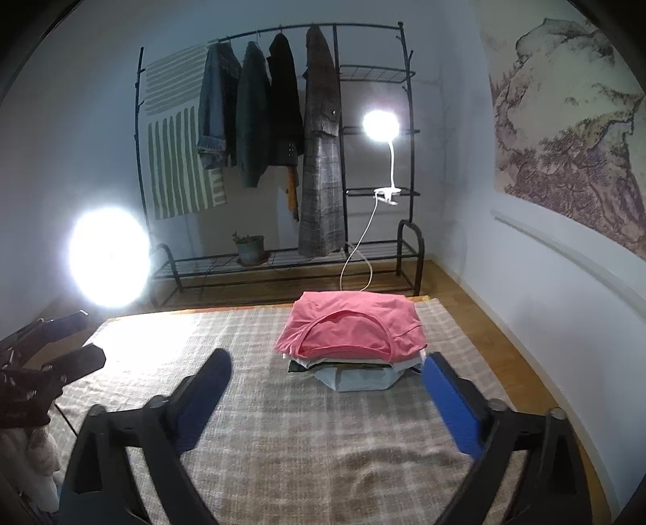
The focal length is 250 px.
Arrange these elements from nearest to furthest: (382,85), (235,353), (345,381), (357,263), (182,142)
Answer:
(345,381)
(235,353)
(182,142)
(382,85)
(357,263)

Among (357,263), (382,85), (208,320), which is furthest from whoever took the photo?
(357,263)

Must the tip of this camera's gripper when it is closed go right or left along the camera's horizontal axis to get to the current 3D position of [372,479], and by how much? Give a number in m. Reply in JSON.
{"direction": "right", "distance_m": 0.064}

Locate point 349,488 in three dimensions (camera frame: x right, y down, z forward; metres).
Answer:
(0.034, 0.281, 0.249)

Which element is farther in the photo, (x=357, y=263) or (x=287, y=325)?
(x=357, y=263)

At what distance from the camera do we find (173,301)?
128.9 centimetres

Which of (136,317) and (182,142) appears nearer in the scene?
(136,317)

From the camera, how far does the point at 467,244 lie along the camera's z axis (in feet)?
3.969

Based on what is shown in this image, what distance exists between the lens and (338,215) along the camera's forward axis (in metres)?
1.016

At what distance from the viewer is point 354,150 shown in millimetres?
1302

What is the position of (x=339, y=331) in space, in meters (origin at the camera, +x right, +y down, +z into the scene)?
(0.027, 0.095, 0.453)

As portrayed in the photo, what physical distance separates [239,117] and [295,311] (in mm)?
735

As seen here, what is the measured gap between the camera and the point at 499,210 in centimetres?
88.0

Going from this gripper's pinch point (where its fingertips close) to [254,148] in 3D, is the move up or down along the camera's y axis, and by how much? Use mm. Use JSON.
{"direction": "up", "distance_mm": 502}

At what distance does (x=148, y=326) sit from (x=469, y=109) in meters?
1.625

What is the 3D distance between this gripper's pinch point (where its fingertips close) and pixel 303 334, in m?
0.322

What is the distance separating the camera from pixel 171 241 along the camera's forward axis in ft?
4.836

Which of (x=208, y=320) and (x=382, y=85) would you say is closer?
(x=208, y=320)

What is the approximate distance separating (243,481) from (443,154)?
171.8 centimetres

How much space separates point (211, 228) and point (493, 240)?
1.615m

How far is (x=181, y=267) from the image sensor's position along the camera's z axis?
148.1cm

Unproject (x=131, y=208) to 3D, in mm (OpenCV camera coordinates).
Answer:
(-1052, -387, 1020)

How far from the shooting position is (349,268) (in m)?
1.570

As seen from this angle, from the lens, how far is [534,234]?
26.78 inches

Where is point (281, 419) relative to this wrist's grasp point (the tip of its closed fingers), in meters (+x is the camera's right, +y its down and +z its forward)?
(-0.072, 0.193, 0.231)

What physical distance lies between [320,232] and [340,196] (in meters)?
0.199

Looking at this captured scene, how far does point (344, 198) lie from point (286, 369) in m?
0.867
